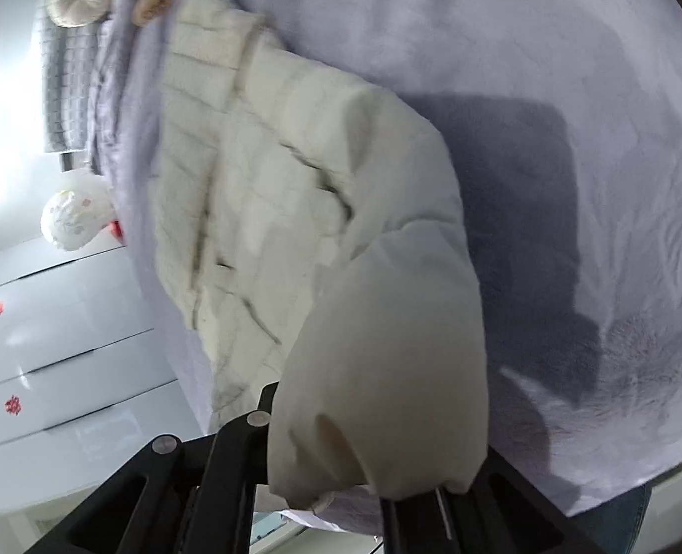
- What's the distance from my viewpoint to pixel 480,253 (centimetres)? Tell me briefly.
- The camera sees pixel 480,253 at a depth of 13.0 cm.
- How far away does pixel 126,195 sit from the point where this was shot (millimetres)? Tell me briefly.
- The z-distance from the camera to pixel 126,195 is 871 mm.
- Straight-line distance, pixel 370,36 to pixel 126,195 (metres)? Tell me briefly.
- A string stretched from pixel 370,36 to pixel 126,195 would measure 1.101 m.
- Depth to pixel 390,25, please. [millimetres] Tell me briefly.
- Pixel 390,25 sits 102 mm from the camera.
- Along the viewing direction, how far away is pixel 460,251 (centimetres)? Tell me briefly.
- The camera sees pixel 460,251 at a depth of 8.1 cm.
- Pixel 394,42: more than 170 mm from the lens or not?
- no
